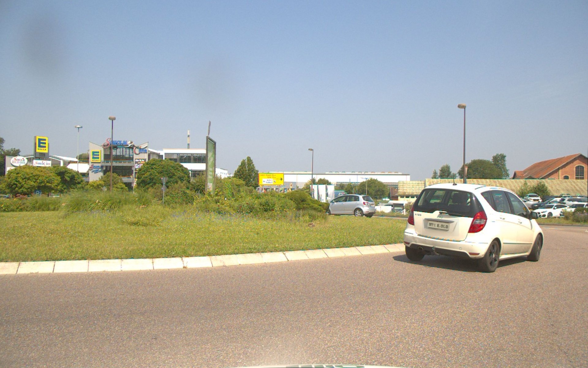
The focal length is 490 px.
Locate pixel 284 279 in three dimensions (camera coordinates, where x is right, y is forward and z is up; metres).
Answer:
(-0.22, 7.64, -1.45)

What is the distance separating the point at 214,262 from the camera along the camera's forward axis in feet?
29.2

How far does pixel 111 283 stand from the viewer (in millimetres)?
7169

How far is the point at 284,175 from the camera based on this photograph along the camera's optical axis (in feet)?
152

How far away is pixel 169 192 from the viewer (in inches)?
2180

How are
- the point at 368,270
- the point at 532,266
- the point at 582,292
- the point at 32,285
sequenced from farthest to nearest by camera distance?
1. the point at 532,266
2. the point at 368,270
3. the point at 582,292
4. the point at 32,285

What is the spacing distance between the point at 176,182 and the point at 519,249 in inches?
1928

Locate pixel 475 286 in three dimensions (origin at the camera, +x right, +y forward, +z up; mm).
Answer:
(2730, 7643, -1556)

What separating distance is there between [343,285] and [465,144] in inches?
1268

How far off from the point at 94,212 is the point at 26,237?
340cm

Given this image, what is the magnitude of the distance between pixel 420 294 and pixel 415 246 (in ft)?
8.10

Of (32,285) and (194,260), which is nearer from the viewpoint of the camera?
(32,285)

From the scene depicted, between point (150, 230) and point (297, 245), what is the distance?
4.17m

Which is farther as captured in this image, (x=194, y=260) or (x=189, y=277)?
(x=194, y=260)

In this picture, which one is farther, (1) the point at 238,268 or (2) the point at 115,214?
(2) the point at 115,214

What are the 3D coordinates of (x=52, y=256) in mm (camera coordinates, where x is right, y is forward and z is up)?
(-4068, 8166, -1189)

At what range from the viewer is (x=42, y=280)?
23.7 ft

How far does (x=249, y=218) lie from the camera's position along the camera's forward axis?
49.3ft

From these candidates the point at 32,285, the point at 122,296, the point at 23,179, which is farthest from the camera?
the point at 23,179

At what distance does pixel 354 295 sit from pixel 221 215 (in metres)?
8.97

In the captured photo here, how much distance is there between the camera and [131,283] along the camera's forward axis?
7174 millimetres

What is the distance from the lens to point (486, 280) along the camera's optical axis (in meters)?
8.16

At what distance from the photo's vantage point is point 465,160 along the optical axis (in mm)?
37029
